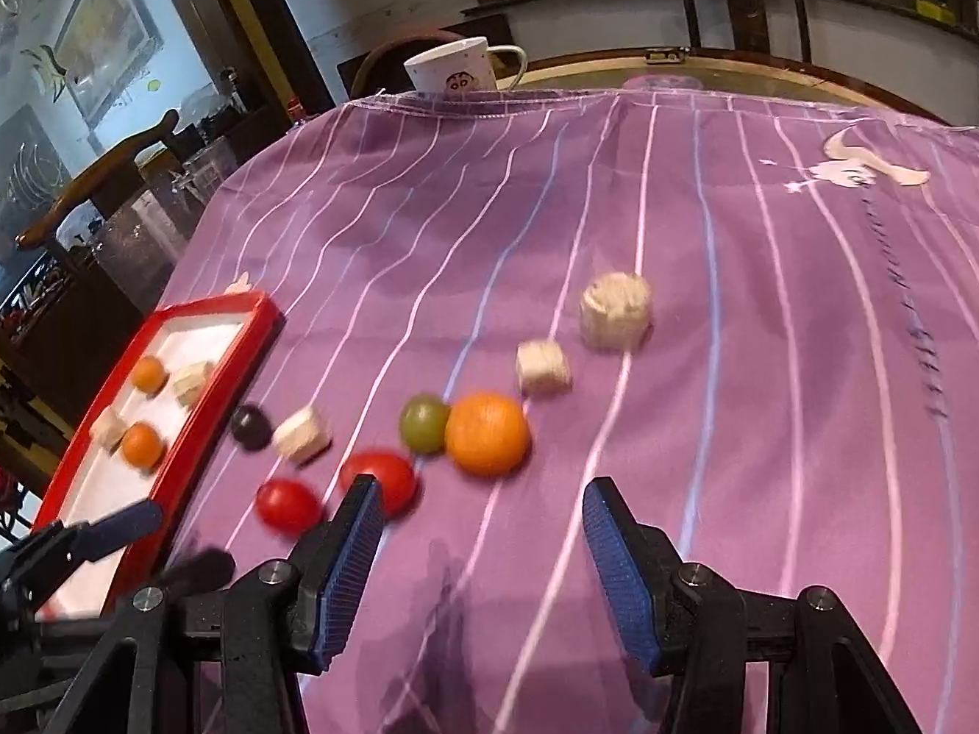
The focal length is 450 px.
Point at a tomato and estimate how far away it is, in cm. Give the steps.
Location: (391, 468)
Edges: (349, 457), (413, 499)
Apparent span = √((413 − 349)² + (499 − 457)²) = 77 px
Physical span ≈ 3.2 cm
Depth = focal length × physical span / apparent span = 450 × 3.2 / 77 = 18.7 cm
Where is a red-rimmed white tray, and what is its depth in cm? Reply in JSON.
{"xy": [101, 478], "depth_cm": 28.1}
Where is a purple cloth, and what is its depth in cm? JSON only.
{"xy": [824, 409], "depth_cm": 15.1}
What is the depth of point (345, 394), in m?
0.250
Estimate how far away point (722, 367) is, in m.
0.183
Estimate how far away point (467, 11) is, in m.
1.250
